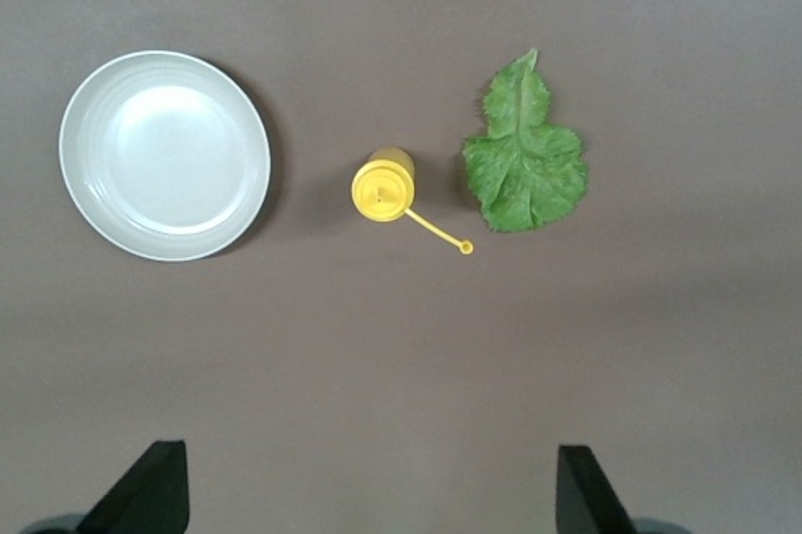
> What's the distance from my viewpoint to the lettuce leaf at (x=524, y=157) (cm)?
60.1 centimetres
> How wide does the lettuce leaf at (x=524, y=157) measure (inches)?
3.9 inches
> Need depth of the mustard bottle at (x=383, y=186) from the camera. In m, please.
0.468 metres
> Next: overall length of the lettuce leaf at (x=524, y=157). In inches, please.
5.6 inches
